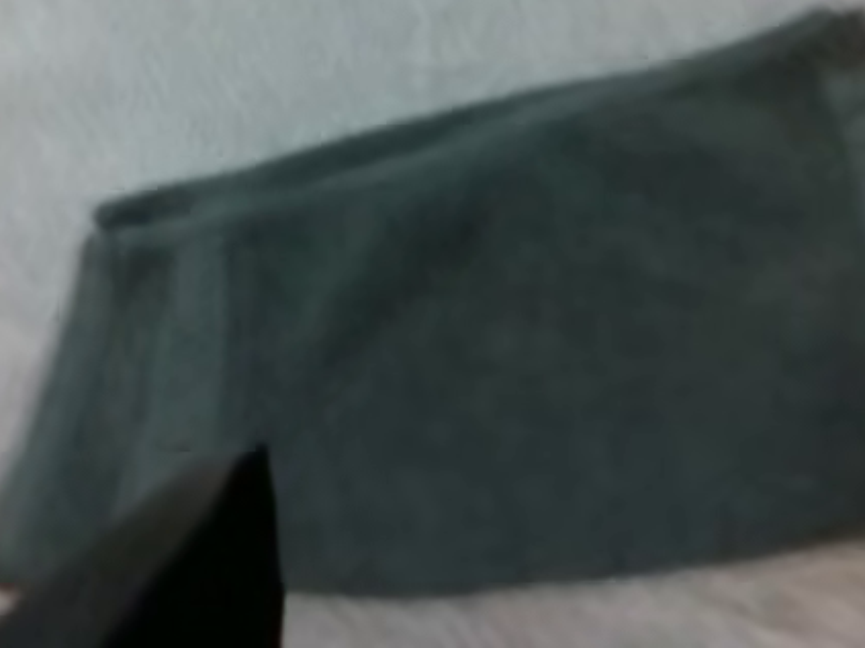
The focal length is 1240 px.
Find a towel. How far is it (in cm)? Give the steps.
Pixel: (518, 321)
Opposite edges: (404, 123), (504, 588)
Size in pixels = sqrt((504 - 404)^2 + (588 - 123)^2) = 476 px
Real size ≈ 14.6 cm
Depth = focal length * real size / size in pixels = 1240 * 14.6 / 476 = 38.0 cm
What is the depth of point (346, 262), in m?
0.39
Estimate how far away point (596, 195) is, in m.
0.37
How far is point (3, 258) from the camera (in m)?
0.46
